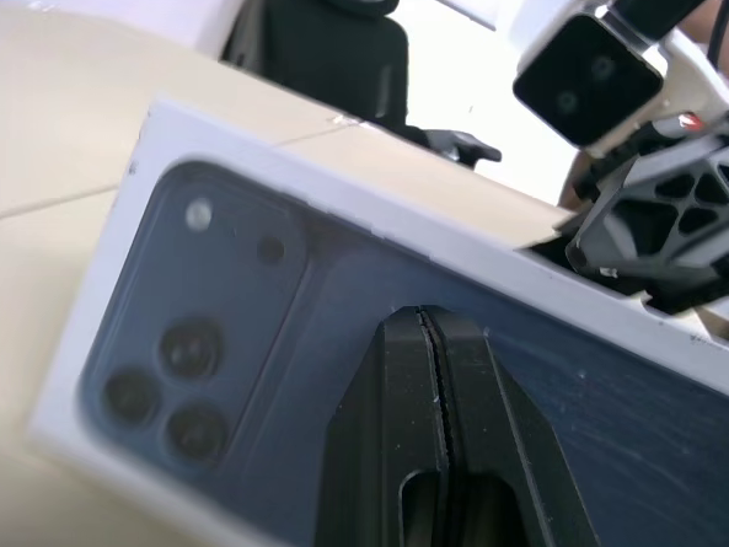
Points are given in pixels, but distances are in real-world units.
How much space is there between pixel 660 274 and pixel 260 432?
4.18 inches

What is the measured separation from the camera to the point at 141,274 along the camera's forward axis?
4.63 inches

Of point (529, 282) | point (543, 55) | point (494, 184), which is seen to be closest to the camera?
point (529, 282)

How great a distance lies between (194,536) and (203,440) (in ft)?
0.088

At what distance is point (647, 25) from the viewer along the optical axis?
15.8 centimetres

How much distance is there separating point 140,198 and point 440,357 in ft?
0.273

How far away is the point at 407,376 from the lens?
0.067m

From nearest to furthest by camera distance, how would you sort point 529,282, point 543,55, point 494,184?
point 529,282 < point 543,55 < point 494,184

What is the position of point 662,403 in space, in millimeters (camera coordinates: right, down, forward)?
(64, 28, 101)

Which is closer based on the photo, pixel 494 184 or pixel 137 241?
pixel 137 241

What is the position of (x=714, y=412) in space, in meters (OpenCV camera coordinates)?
(0.075, 0.030, 0.100)

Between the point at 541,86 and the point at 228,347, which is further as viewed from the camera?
the point at 541,86

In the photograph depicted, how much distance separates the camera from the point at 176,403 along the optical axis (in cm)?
11.9

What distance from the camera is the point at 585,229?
117 mm

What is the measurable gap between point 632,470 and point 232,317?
96mm

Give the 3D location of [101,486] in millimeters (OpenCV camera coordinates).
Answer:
(-69, 56, 128)

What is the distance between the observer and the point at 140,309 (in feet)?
0.388

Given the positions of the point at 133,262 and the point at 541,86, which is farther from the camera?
the point at 541,86

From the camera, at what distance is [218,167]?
0.113 metres

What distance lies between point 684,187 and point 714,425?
5.9 cm

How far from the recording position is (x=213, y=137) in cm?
11.2

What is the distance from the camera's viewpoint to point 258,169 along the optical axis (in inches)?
4.37

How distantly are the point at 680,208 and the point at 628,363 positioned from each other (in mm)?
45
